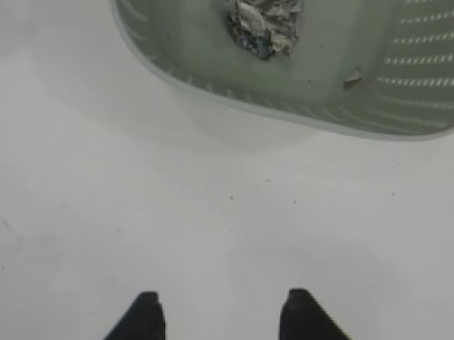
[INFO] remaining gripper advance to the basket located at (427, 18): 6.7 in
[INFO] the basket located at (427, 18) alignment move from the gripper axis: Right: 4.0 in / up: 1.6 in
